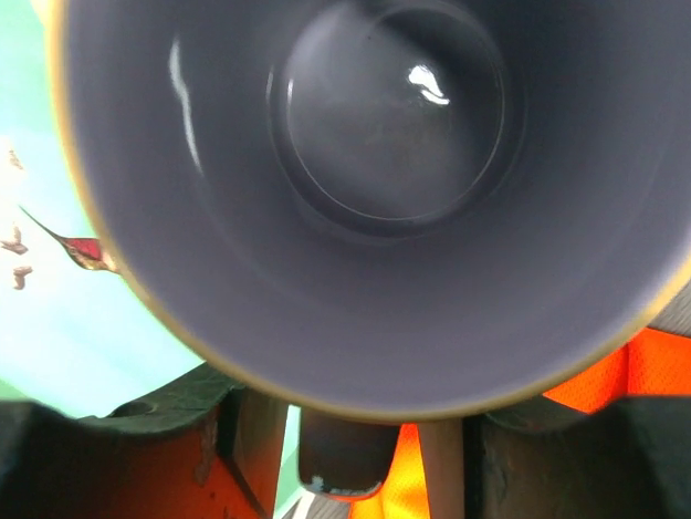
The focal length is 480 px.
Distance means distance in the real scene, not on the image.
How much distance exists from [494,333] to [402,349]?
15mm

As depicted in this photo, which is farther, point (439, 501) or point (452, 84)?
point (452, 84)

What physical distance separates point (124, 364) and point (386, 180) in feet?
0.454

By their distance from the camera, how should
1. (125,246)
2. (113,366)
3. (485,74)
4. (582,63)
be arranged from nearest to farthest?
1. (125,246)
2. (582,63)
3. (485,74)
4. (113,366)

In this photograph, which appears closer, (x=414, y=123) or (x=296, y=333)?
(x=296, y=333)

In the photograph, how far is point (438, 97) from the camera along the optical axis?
0.504 feet

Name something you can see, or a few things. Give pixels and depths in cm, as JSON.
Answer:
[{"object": "pale gold-rimmed cup", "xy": [405, 185], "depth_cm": 16.2}]

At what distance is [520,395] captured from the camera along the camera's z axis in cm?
6.7

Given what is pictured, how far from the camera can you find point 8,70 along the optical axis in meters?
0.178

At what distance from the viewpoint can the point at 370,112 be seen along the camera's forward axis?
156mm

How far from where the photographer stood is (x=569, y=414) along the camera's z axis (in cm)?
7.0

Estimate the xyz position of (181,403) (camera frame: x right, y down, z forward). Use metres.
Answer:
(-0.027, 0.024, 0.079)

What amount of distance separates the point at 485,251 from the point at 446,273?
10mm

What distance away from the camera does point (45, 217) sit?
0.631 feet

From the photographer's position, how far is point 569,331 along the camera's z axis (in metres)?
0.069

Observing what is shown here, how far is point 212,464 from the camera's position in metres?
0.068

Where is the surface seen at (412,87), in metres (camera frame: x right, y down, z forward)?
(0.022, -0.055, 0.153)

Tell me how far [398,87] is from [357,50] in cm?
1.7
